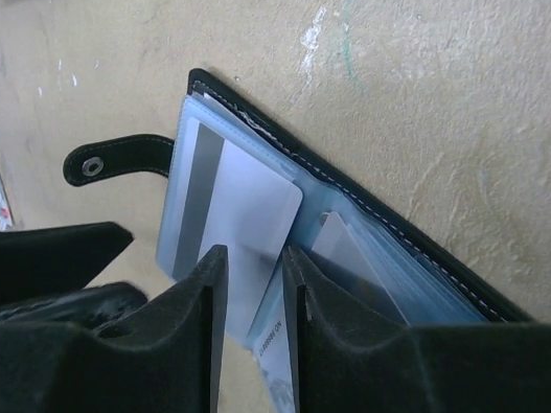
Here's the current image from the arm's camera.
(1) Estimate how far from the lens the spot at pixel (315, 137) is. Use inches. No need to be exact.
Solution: 5
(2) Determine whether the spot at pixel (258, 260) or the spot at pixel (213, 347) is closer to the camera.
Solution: spot at pixel (213, 347)
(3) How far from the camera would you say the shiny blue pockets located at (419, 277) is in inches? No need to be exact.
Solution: 4
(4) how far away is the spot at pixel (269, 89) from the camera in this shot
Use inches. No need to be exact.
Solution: 6
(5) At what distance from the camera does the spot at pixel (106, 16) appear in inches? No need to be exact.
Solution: 8
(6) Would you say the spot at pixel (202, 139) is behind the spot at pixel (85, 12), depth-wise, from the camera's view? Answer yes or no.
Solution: No.
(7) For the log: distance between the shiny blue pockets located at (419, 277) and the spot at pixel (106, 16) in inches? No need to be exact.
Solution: 8
